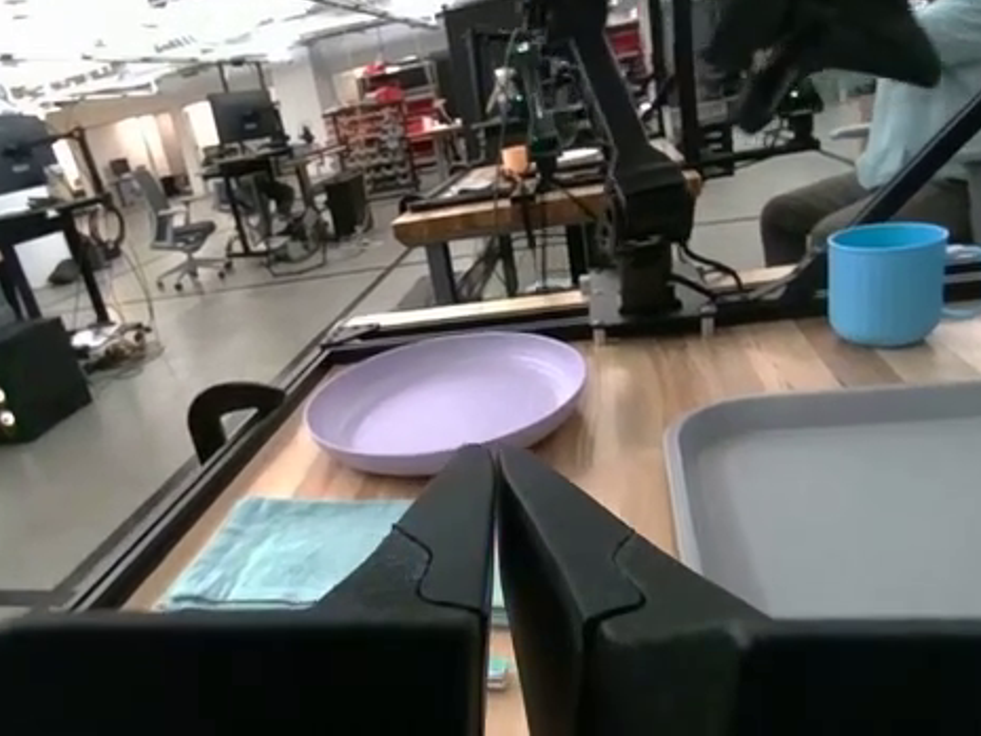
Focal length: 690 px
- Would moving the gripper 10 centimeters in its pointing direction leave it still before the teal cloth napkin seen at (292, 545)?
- yes
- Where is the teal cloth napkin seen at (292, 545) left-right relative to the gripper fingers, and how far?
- 11.3 centimeters to the left, approximately.
